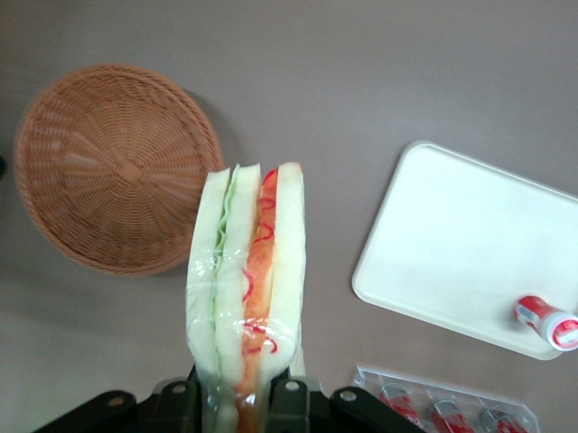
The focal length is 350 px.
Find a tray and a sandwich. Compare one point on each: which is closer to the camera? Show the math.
Tray: at (469, 248), depth ≈ 55.0 cm
Sandwich: at (245, 288), depth ≈ 12.1 cm
Depths: 12.1 < 55.0
Answer: sandwich
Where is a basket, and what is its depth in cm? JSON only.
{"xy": [114, 166], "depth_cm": 51.6}
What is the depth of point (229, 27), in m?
0.497
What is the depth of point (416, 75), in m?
0.507
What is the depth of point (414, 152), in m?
0.524
